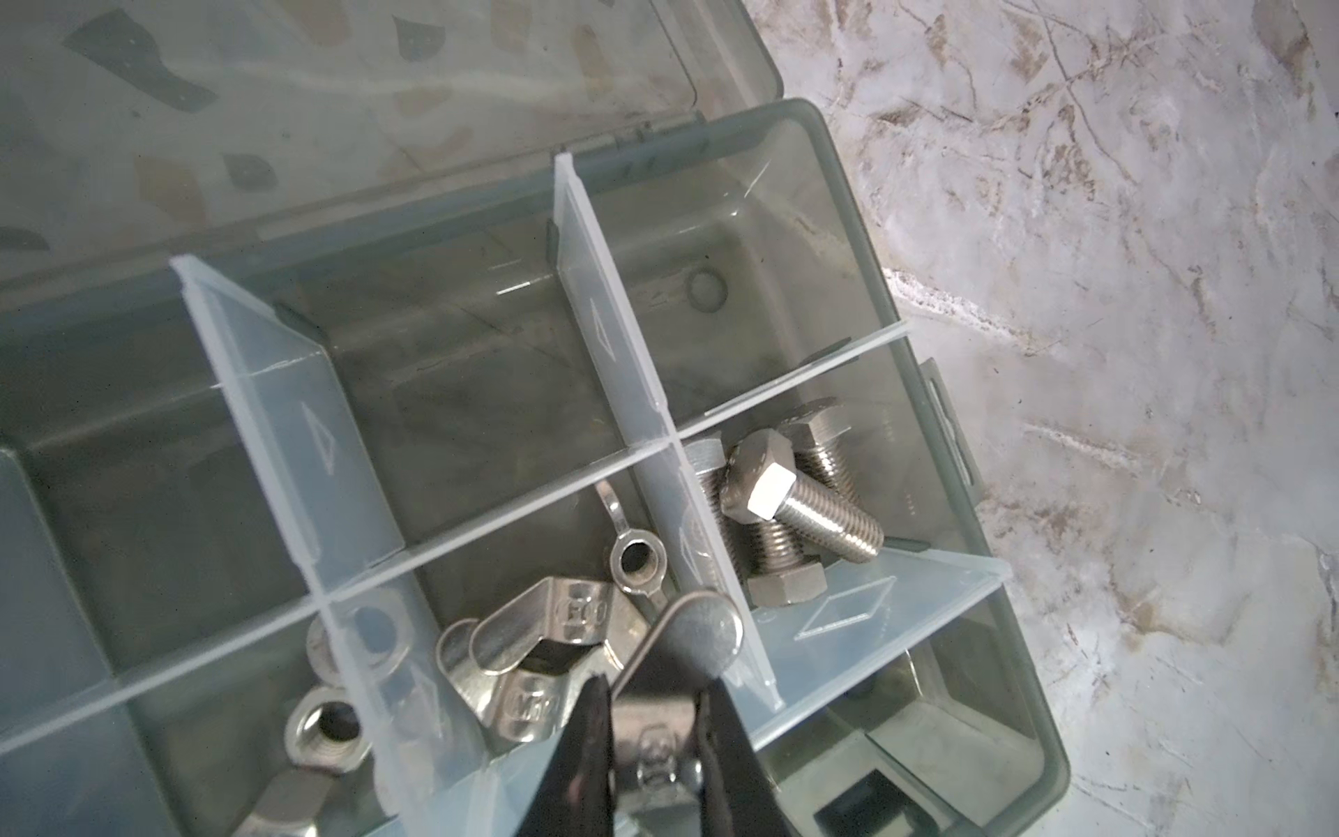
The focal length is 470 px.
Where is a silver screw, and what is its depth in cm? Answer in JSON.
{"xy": [769, 492], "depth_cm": 12.5}
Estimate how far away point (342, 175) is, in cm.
14.1
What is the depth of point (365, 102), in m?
0.144
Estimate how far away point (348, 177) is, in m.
0.141
